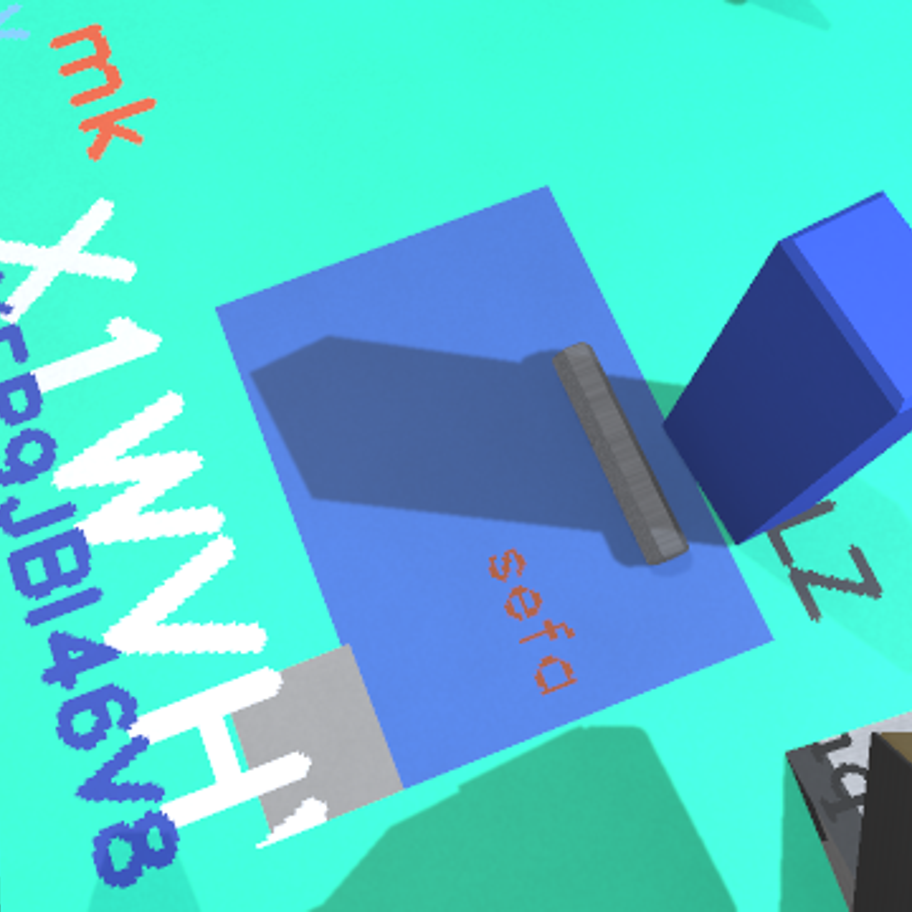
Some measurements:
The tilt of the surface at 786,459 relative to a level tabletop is 90°.
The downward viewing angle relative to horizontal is 73°.
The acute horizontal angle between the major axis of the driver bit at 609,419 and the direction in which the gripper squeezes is 69°.
